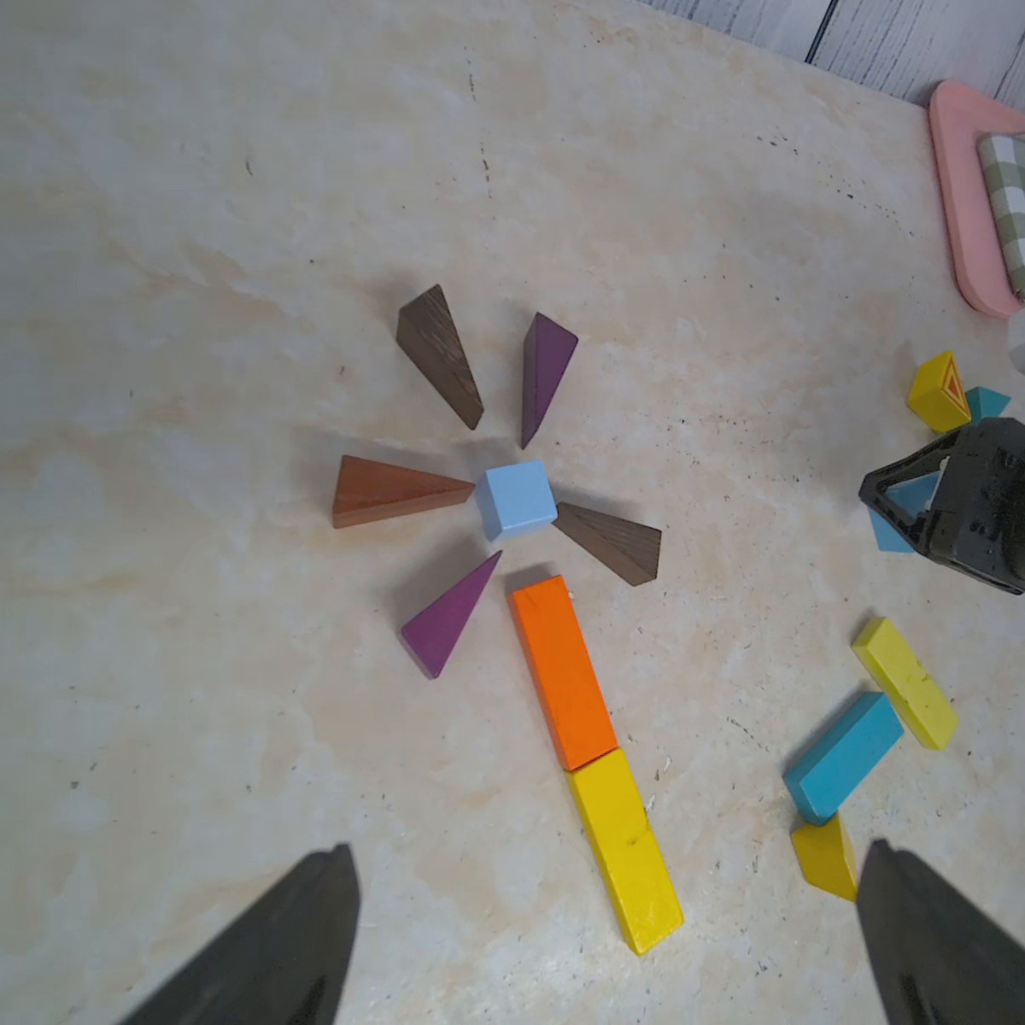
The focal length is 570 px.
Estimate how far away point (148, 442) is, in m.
0.248
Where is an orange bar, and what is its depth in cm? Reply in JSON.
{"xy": [563, 671], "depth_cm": 28.9}
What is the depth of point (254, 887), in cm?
23.5
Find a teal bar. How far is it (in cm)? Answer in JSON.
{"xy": [843, 758], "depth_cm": 34.6}
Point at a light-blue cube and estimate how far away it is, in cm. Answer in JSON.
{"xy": [516, 500], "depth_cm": 27.8}
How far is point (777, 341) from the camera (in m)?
0.406
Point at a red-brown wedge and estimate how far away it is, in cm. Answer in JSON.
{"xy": [391, 491], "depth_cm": 25.8}
